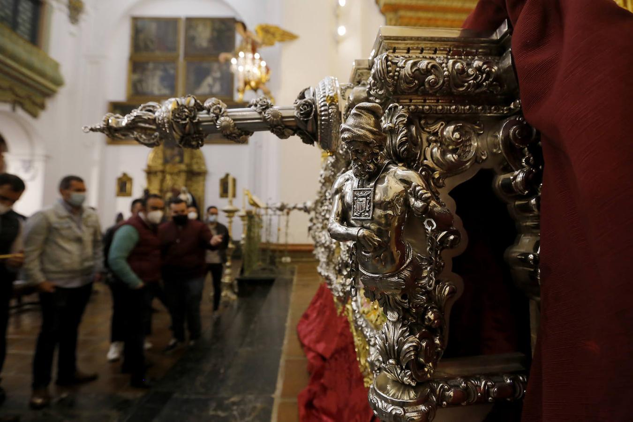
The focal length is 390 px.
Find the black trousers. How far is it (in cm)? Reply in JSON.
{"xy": [59, 333], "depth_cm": 283.6}
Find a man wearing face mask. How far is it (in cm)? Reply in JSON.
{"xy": [62, 282], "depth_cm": 277.6}
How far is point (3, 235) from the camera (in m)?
2.547
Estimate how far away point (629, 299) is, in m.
0.922
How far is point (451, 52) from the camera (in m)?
1.259
